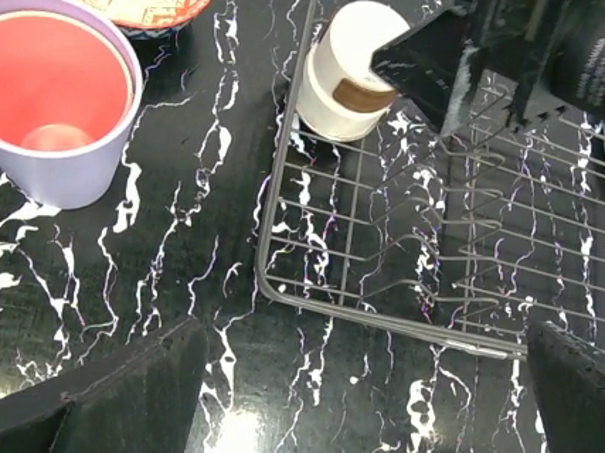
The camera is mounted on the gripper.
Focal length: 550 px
Question: What's the horizontal offset of the lavender cup at (67, 180) from the tool tip in this view? Answer in inches.
Answer: Left 6.6 inches

Question: tcp to the lavender cup at (67, 180) along the approach axis, how far
Answer in inches.
Answer: 5.7 inches

